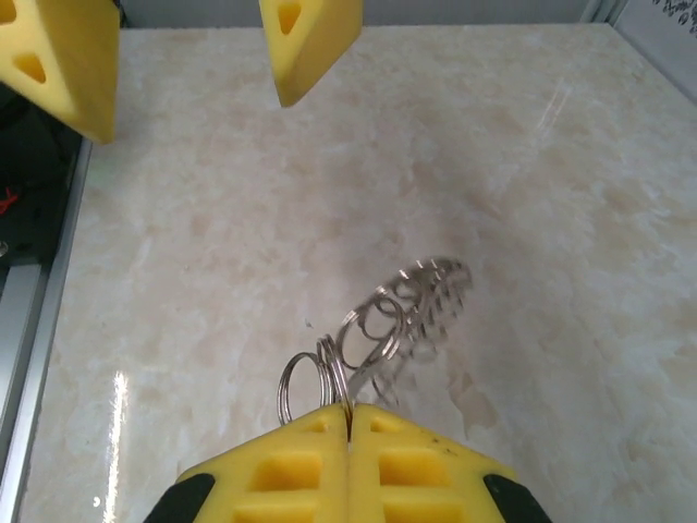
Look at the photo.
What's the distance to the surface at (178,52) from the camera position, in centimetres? 50.6 centimetres
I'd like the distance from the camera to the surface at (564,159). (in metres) 0.455 metres
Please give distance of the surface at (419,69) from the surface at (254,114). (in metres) 0.222 metres
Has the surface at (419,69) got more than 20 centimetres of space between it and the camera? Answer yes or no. yes
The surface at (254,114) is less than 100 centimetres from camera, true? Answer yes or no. yes
